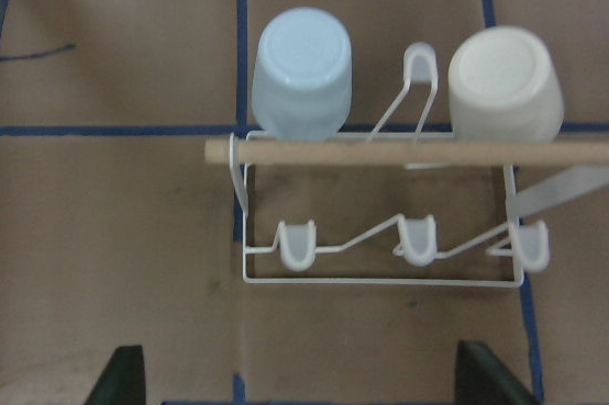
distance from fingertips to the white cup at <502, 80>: 23.3 centimetres
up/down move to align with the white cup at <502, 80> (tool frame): 9.6 centimetres up
